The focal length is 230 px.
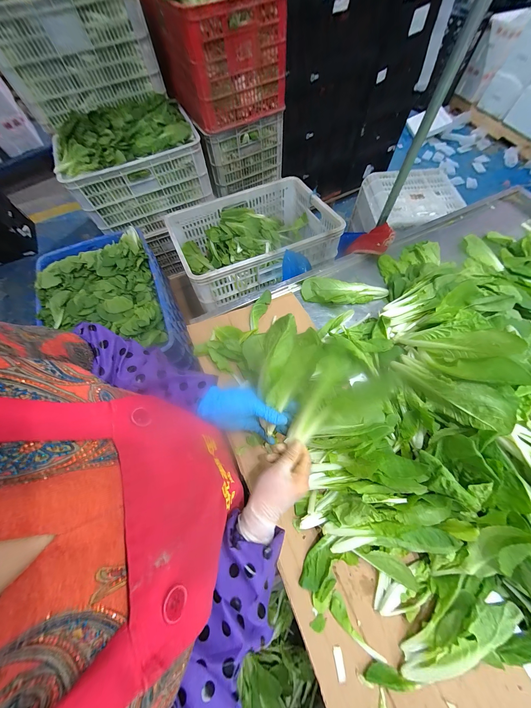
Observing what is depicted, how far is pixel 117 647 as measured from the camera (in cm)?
13.5

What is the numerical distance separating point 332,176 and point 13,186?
236.7 centimetres

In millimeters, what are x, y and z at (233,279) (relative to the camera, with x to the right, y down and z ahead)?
(-115, -265, 803)

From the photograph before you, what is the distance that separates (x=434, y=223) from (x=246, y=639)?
958 mm

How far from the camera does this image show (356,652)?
0.325 meters

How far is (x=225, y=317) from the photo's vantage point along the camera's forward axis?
1.840ft

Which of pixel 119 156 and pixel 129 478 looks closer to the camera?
pixel 129 478

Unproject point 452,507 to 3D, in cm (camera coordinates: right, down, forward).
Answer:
(26.6, 21.8, 32.1)

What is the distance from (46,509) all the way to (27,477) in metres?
0.026

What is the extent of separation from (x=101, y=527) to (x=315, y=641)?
0.386 m

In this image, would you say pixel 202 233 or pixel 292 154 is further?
pixel 292 154

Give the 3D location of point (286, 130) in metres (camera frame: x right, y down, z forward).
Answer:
(0.115, -1.230, 1.243)

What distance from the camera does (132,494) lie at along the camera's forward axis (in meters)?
0.176

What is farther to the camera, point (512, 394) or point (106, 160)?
point (106, 160)

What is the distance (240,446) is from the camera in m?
0.420

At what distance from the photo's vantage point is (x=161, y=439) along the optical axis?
0.214 m

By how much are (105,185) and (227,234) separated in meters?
0.512

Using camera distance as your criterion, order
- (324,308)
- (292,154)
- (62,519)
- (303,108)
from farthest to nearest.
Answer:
(292,154) → (303,108) → (324,308) → (62,519)

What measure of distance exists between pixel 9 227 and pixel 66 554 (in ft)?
7.220

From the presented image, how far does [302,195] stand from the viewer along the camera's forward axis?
996mm

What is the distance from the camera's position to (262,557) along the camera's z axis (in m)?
0.260

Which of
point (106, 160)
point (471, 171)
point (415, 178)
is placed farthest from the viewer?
point (471, 171)

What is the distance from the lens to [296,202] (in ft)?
3.405
